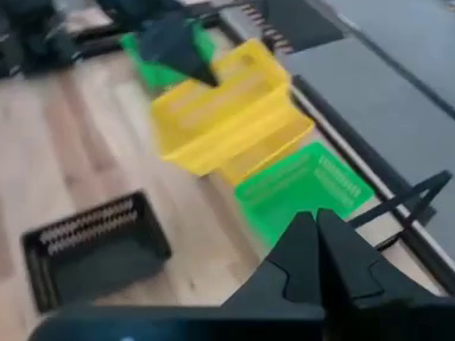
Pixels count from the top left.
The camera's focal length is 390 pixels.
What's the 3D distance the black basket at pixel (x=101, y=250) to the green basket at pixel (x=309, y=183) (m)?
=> 0.30 m
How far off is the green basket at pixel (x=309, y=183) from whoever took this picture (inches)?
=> 23 in
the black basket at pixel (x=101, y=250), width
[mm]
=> 110 mm
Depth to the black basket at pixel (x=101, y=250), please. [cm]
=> 52 cm
